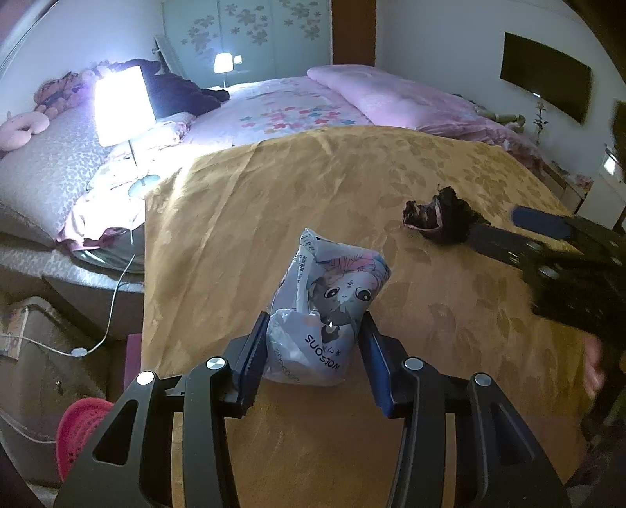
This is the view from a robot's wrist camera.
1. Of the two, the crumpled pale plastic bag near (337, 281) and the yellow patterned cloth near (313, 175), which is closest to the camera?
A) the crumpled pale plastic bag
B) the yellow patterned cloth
A) the crumpled pale plastic bag
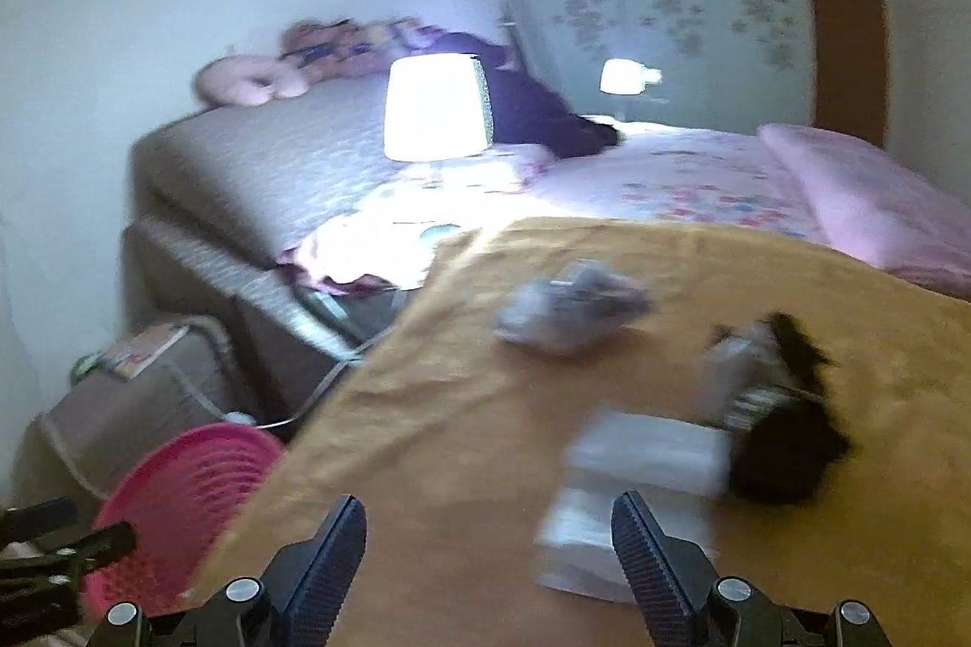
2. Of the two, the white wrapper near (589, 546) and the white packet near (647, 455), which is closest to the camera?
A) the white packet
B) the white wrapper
B) the white wrapper
